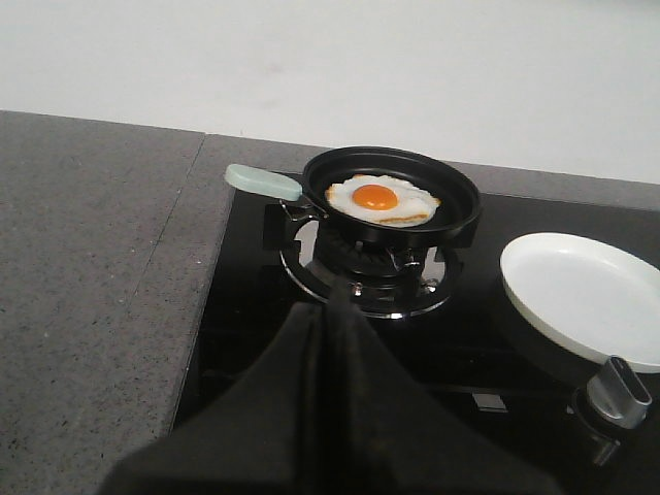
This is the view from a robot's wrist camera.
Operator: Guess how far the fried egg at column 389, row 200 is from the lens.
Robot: 18.0 in
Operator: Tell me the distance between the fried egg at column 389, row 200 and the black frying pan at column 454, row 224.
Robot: 2.5 in
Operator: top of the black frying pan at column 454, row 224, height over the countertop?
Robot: 4.6 in
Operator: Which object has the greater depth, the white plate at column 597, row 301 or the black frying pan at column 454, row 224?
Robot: the white plate
